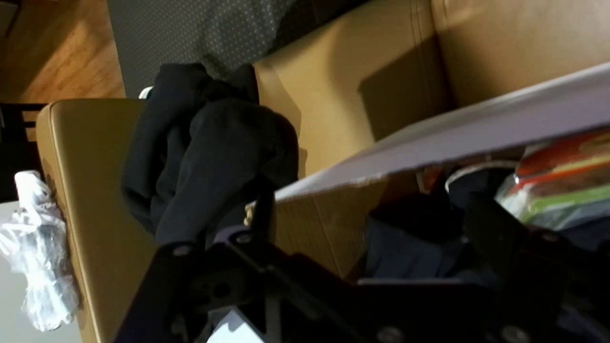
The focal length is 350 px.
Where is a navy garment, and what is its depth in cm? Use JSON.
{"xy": [212, 155], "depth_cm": 46.0}
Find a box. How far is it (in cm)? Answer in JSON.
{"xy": [344, 200], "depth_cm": 34.0}
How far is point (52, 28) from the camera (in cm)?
243.0
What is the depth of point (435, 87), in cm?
44.0
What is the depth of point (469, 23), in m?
0.39
